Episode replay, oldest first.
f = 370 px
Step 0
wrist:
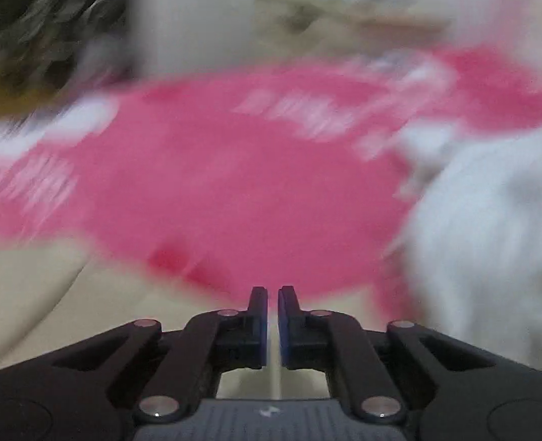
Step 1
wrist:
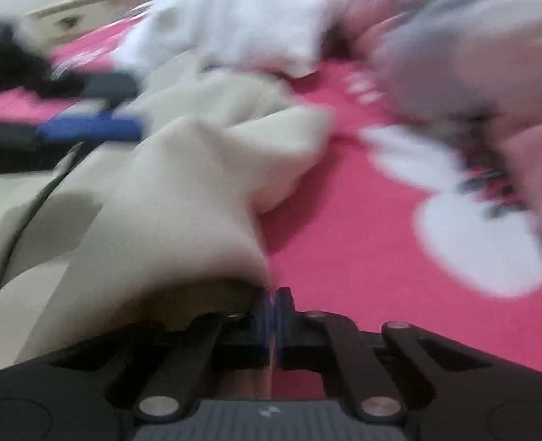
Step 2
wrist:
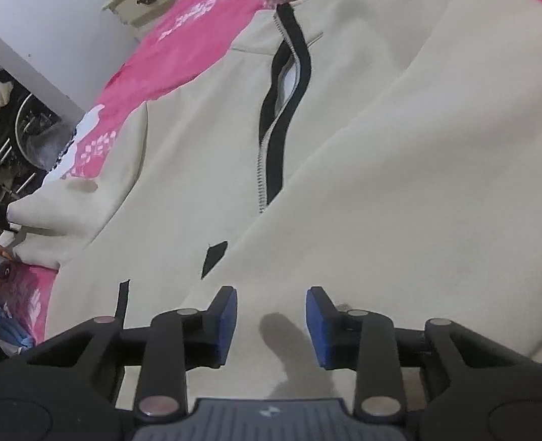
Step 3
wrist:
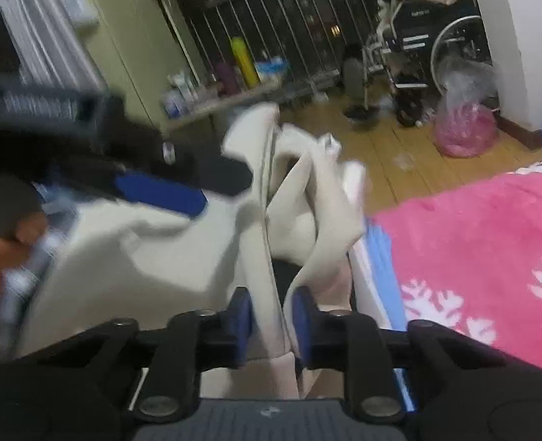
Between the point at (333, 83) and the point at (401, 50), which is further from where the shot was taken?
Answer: the point at (333, 83)
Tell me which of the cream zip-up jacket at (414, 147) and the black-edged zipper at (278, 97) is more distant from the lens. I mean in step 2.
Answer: the black-edged zipper
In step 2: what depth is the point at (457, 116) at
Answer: 17.2 cm
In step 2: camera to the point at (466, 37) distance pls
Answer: 19.2 cm
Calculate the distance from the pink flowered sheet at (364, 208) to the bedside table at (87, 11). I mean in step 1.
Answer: 128.1 cm
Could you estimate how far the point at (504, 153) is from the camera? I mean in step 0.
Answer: 26.0 cm
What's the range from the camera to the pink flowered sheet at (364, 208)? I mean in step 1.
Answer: 23.6 cm
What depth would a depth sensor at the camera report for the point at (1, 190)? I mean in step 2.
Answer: 169.4 cm
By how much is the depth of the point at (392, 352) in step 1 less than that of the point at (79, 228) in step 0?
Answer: 17.8 cm
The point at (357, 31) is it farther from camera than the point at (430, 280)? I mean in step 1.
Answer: yes
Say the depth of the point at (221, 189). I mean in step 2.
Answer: 29.3 cm
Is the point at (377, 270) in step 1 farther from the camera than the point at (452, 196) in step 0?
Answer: no
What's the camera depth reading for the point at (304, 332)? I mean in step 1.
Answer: 9.4 cm
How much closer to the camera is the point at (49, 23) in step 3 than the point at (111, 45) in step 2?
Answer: 44.1 cm
